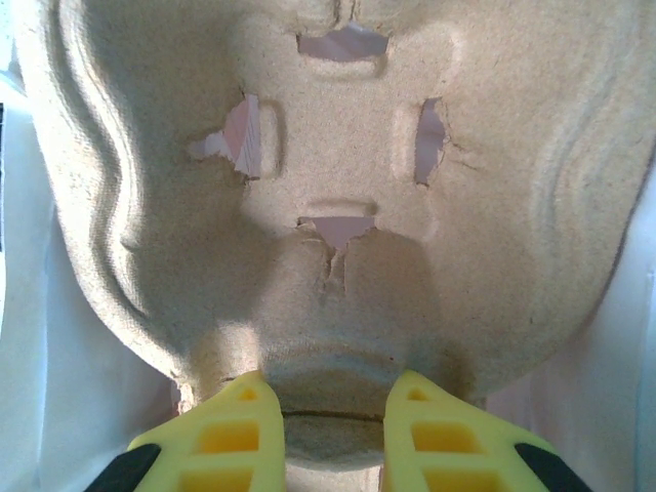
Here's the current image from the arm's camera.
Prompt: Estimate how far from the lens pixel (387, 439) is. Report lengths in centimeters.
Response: about 6.5 centimeters

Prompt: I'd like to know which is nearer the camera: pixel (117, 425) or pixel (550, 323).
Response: pixel (550, 323)

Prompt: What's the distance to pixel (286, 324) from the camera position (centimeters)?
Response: about 9.1 centimeters

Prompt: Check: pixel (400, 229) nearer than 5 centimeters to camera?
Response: nope

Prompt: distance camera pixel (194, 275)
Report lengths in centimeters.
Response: about 9.3 centimeters

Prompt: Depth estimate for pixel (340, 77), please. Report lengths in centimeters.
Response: about 9.3 centimeters

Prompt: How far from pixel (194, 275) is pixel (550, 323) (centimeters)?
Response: about 7.9 centimeters

